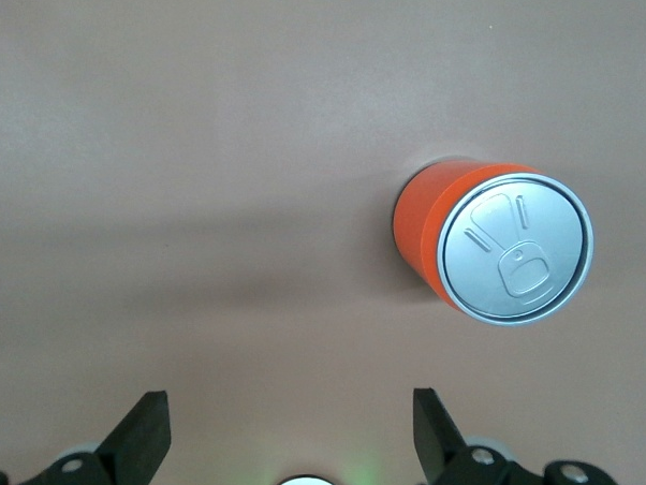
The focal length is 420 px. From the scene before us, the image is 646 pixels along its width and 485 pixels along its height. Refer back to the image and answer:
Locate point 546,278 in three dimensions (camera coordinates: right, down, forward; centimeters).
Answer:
(23.5, 3.8, 43.6)

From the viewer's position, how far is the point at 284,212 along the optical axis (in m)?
0.625

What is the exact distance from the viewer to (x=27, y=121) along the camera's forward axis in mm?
590

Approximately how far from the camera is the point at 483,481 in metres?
0.096

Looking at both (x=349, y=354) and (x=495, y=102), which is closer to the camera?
(x=495, y=102)

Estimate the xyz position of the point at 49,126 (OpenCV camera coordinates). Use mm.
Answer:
(-395, -169, 592)

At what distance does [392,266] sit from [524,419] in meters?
0.361

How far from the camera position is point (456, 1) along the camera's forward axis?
564mm

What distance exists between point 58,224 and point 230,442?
0.454m

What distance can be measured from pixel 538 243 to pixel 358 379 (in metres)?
0.380

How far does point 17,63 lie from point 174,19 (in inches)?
9.07

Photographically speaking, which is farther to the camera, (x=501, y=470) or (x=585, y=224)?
(x=585, y=224)

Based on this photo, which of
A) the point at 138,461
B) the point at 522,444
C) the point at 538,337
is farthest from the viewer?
the point at 522,444

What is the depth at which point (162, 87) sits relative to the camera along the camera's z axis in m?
0.583

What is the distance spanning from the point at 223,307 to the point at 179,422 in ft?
0.743

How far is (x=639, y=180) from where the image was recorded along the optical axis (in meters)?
0.619

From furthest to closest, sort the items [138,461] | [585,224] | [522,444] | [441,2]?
1. [522,444]
2. [441,2]
3. [585,224]
4. [138,461]

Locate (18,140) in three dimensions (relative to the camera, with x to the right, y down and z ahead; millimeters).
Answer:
(-443, -149, 596)

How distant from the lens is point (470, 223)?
1.396ft

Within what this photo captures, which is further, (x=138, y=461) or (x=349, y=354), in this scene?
(x=349, y=354)

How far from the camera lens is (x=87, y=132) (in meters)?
0.595

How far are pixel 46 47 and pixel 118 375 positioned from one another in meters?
0.506

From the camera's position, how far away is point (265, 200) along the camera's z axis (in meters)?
0.620
